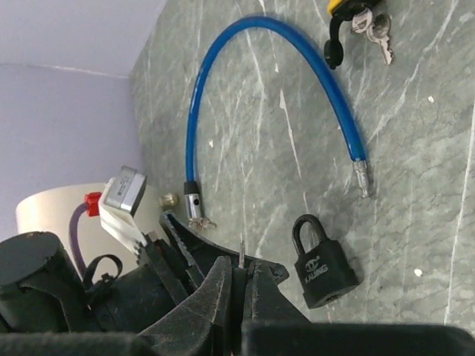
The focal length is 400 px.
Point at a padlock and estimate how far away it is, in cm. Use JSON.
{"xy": [326, 272], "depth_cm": 36.3}
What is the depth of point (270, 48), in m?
0.43
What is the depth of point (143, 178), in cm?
35.0
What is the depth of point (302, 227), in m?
0.42
